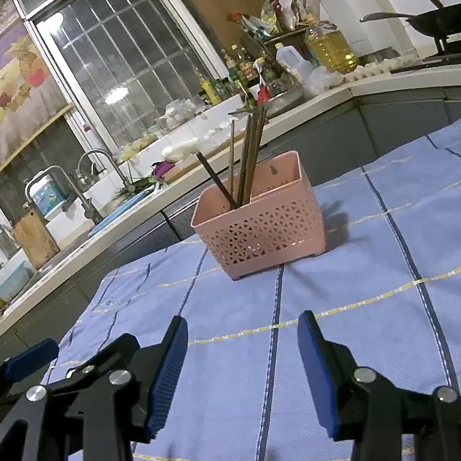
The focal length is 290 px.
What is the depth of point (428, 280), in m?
0.25
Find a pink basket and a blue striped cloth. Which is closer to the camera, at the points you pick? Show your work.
Pink basket: pixel (280, 226), depth ≈ 36.5 cm
Blue striped cloth: pixel (448, 275), depth ≈ 23.6 cm
Comparison: 23.6 < 36.5
Answer: blue striped cloth
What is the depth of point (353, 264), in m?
0.33
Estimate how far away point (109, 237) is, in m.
0.81
